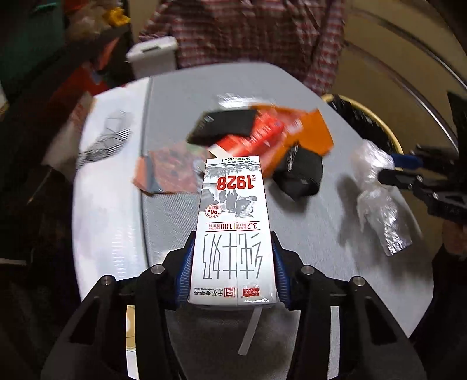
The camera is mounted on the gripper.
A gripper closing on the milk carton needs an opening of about 4.5 centimeters.
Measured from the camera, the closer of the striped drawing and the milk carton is the milk carton.
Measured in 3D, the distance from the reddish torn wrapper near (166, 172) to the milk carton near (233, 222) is 12.6 centimeters.
